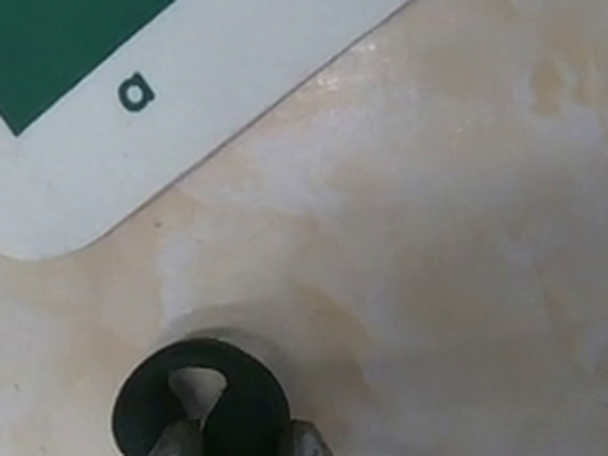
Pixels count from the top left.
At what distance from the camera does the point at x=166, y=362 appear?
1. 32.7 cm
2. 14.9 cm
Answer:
2. 14.9 cm
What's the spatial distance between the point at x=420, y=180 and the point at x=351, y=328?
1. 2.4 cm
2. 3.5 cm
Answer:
1. 2.4 cm
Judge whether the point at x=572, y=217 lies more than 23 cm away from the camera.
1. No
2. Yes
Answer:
1. No
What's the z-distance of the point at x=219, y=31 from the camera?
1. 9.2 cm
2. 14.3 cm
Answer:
2. 14.3 cm
